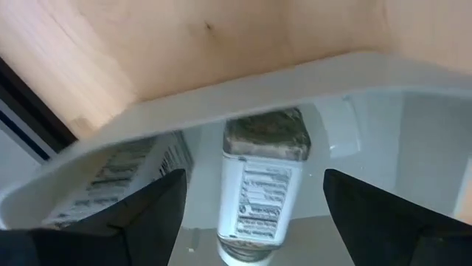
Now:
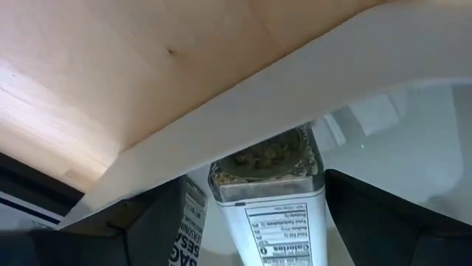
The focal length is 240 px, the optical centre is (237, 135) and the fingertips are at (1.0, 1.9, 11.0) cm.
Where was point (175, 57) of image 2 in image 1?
[211, 33]
